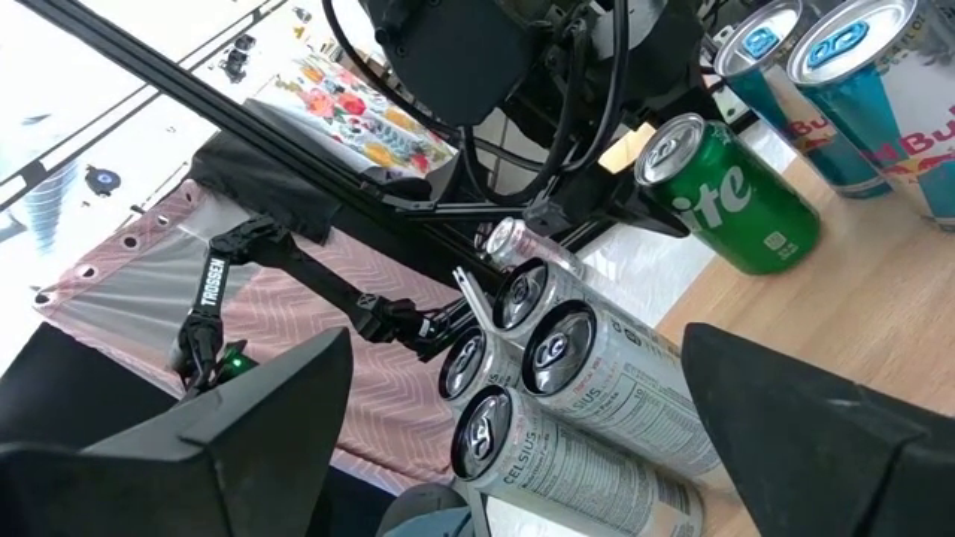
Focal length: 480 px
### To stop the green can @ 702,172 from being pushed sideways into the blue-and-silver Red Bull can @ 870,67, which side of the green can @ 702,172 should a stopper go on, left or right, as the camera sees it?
right

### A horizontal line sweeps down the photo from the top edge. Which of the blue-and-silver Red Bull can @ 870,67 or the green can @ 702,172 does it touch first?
the blue-and-silver Red Bull can

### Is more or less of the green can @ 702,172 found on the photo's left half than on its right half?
less

